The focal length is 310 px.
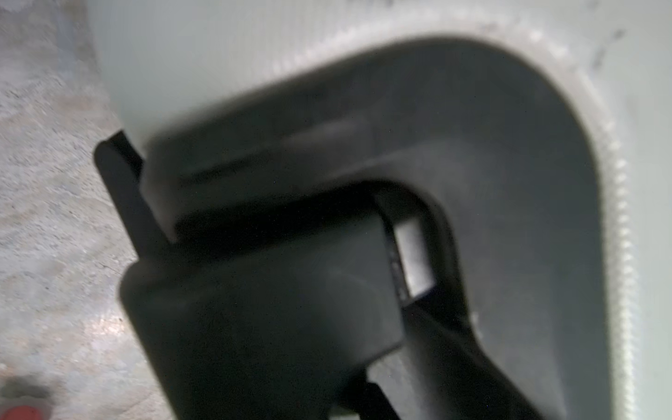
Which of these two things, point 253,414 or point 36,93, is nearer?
point 253,414

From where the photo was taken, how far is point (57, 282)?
0.619 ft

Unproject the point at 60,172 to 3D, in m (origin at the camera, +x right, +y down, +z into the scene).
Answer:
(-0.180, -0.023, 0.180)

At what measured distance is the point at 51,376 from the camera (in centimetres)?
19.6

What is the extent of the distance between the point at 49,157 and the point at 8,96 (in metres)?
0.039

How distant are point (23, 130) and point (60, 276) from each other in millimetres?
92

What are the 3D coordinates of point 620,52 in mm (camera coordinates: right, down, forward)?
(38, -20, 49)

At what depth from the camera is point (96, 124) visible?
0.607 feet

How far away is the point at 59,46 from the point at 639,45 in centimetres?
25.5

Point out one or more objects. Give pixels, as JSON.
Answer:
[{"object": "black carry handle", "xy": [260, 314]}]

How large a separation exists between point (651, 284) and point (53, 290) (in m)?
0.280

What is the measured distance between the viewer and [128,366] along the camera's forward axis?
0.706ft

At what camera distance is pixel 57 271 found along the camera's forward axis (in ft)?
0.615

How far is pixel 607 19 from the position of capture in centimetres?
4.8

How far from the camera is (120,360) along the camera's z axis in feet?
0.696

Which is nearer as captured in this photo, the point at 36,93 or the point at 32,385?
the point at 36,93

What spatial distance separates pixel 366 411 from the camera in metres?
0.073
